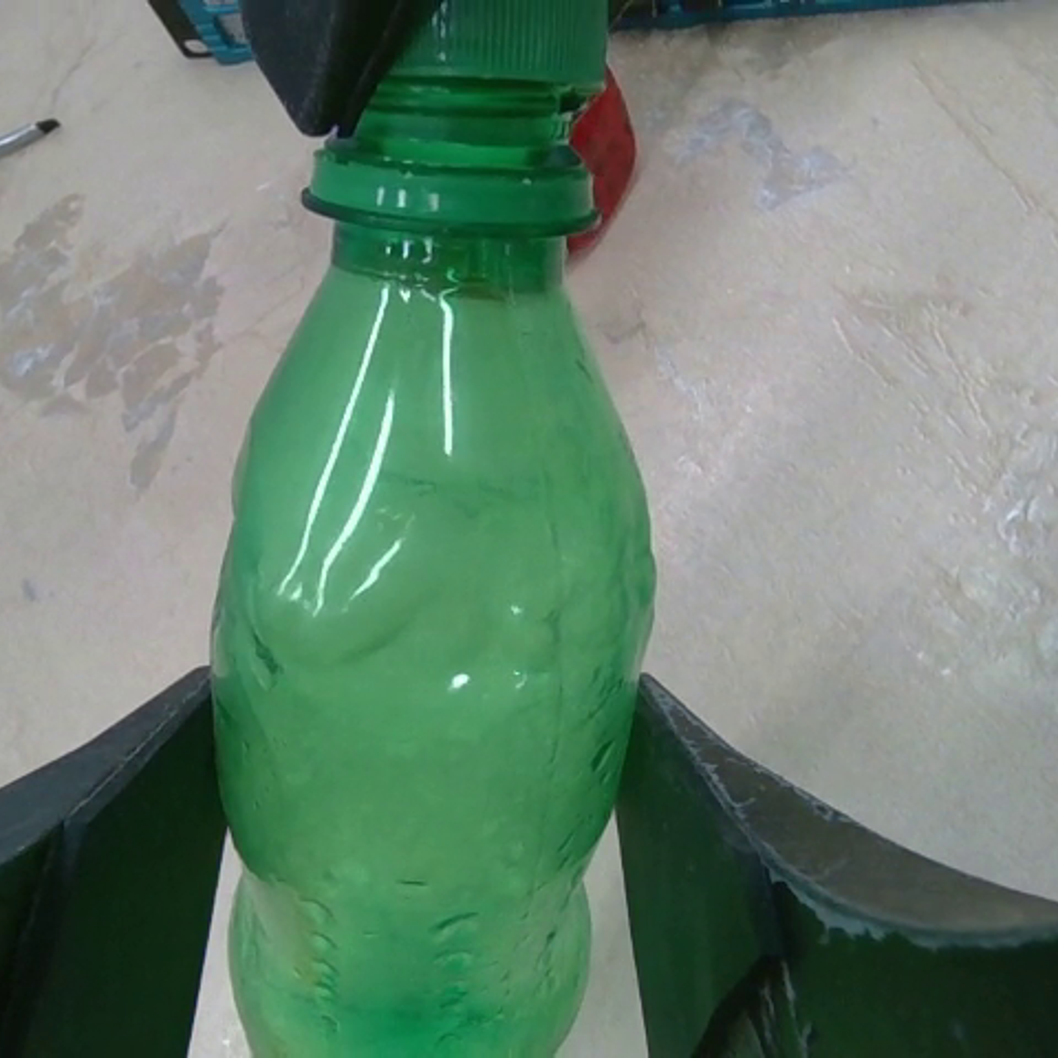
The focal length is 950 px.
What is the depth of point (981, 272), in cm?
27.9
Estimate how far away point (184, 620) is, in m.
0.315
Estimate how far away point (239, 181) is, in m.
0.397
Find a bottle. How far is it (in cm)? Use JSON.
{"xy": [439, 574], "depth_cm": 10.4}
